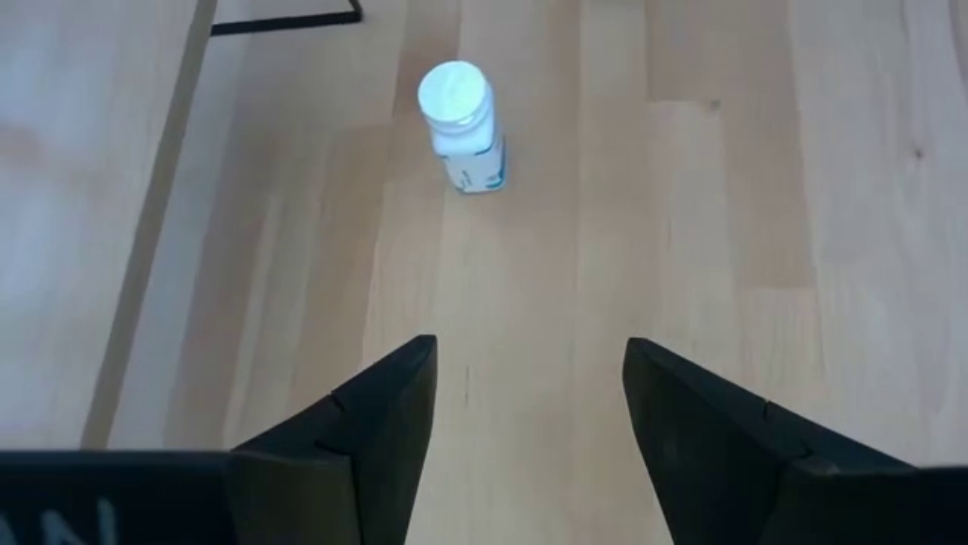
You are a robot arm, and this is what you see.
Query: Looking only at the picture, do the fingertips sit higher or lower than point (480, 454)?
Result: The fingertips are higher in the picture.
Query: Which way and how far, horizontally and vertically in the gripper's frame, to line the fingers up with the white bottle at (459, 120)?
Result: The gripper should go 2.7 centimetres left and 4.5 centimetres up.
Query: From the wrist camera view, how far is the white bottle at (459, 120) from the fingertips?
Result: Around 19.0 centimetres to the white bottle at (459, 120).
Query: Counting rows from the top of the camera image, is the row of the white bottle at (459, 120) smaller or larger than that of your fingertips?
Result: The row number is smaller for the white bottle at (459, 120).
